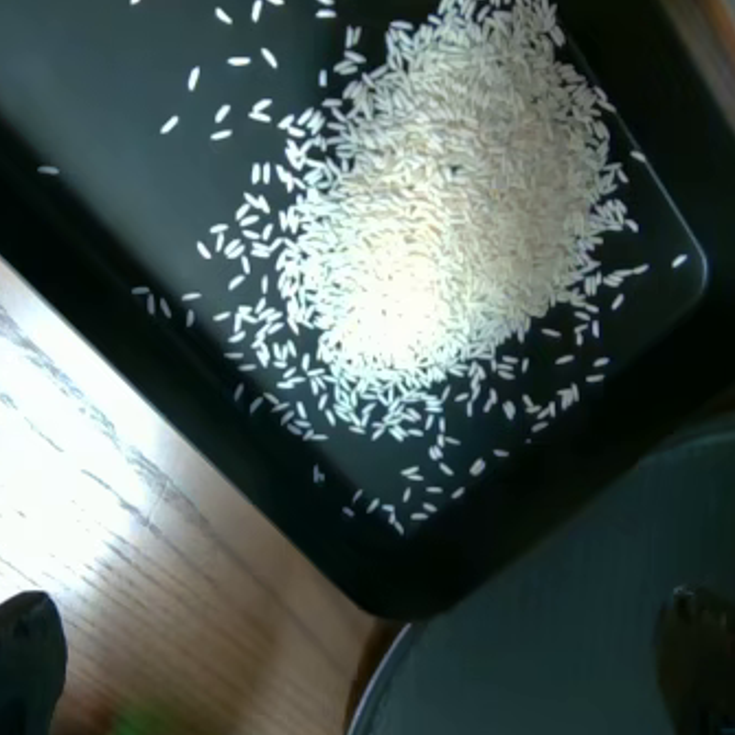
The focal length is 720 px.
**Question:** Figure out the three-component gripper-frame offset to the black tray at (3, 73). Give it in millimeters.
**Answer:** left 111 millimetres, up 60 millimetres, forward 164 millimetres

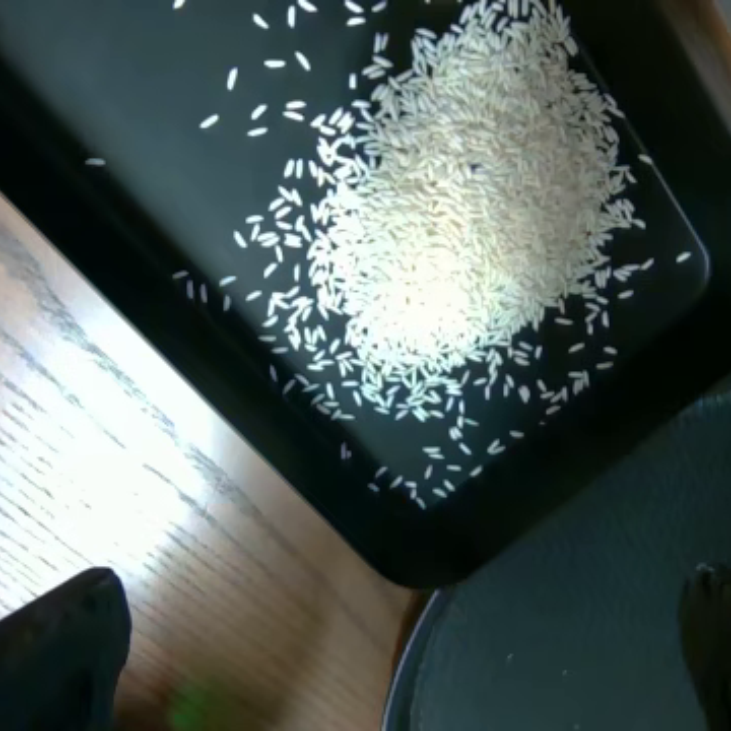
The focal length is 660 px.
**Question:** Figure out the three-component gripper-frame offset to the black tray at (51, 82). Give it in millimeters.
**Answer:** left 118 millimetres, up 62 millimetres, forward 164 millimetres

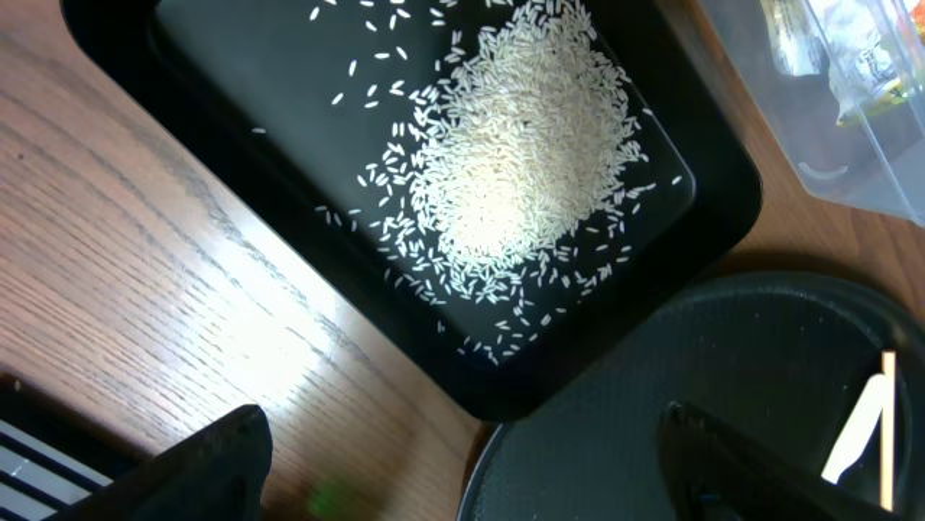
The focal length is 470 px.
**Question:** Figure out the three-component gripper-frame offset to the black tray at (223, 64). Give it in millimeters.
**Answer:** left 114 millimetres, up 59 millimetres, forward 164 millimetres

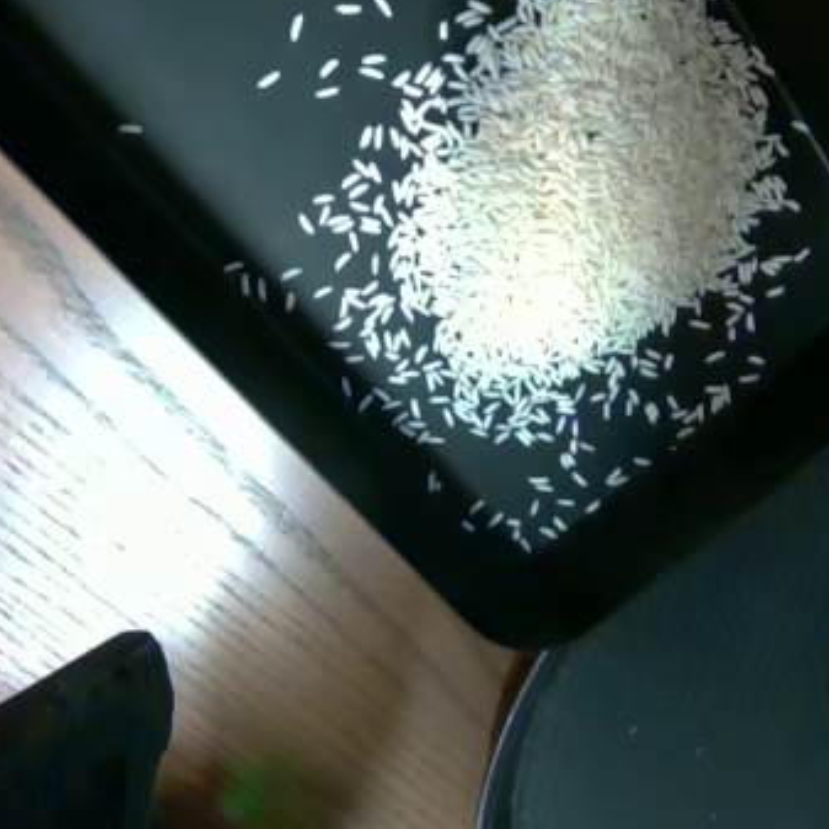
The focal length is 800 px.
**Question:** Figure out the three-component gripper-frame offset to the black tray at (75, 40). Give it in millimeters.
**Answer:** left 118 millimetres, up 62 millimetres, forward 164 millimetres

